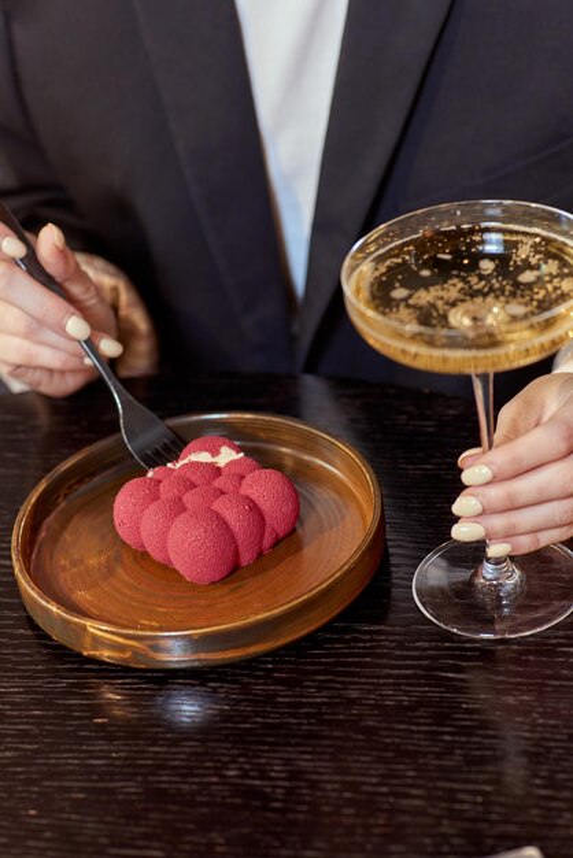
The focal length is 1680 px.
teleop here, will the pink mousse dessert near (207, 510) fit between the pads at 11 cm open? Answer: Yes
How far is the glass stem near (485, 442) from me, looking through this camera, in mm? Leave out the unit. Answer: 723
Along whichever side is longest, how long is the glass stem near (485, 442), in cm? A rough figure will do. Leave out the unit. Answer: 9
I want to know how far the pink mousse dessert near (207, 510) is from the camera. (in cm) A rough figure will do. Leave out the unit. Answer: 74
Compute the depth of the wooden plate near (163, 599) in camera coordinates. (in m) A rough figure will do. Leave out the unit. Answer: 0.74
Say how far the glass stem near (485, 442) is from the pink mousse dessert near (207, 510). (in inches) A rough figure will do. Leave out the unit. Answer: 5
